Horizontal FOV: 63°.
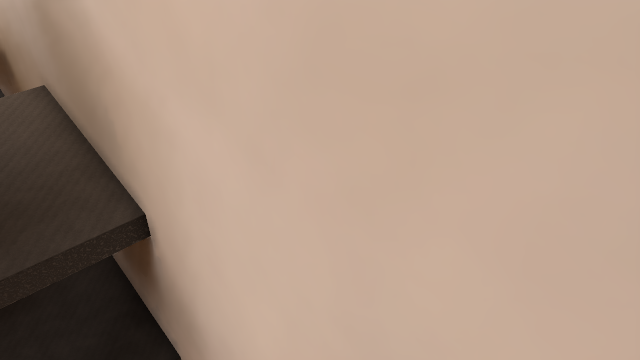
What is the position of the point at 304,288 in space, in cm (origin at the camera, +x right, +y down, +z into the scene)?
(-1.3, 8.9, 43.0)

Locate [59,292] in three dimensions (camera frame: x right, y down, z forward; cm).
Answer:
(-58.2, 25.1, 116.3)

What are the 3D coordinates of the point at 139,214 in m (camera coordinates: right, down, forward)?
(-0.271, 0.052, 0.782)

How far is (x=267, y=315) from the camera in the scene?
531 millimetres

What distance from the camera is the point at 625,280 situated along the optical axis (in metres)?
0.194

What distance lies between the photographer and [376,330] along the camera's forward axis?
362 mm

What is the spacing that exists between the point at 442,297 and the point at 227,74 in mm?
218

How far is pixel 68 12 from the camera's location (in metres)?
0.660

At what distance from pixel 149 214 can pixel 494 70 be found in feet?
2.139

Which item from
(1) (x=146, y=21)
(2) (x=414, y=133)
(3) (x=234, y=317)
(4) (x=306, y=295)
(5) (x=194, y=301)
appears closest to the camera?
(2) (x=414, y=133)

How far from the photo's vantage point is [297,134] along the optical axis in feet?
1.108

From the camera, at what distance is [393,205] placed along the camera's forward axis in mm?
288

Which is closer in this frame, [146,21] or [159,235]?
[146,21]

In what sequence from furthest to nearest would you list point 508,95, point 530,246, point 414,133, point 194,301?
point 194,301
point 414,133
point 530,246
point 508,95

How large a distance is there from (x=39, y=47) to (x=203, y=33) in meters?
0.669

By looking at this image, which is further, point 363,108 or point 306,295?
point 306,295

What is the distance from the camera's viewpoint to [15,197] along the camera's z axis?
2.604 feet

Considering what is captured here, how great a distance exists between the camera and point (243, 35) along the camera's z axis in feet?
1.117

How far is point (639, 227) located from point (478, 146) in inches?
2.66

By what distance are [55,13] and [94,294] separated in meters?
0.675

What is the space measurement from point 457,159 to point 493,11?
69 millimetres

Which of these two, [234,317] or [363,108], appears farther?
[234,317]

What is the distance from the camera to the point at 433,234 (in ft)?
0.888
